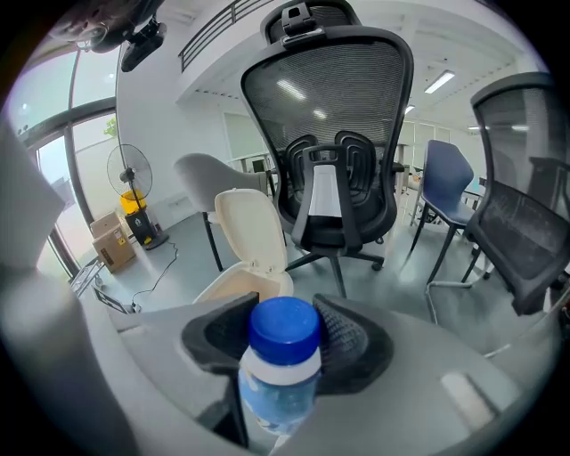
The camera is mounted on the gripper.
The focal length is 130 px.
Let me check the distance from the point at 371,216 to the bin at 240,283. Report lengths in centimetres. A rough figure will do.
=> 49 centimetres
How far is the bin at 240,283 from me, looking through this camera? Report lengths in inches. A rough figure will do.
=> 16 inches
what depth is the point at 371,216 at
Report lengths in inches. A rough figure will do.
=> 16 inches
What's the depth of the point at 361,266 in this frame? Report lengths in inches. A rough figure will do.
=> 32 inches
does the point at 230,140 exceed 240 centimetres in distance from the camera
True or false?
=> true
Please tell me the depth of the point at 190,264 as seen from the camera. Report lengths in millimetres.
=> 1065 millimetres
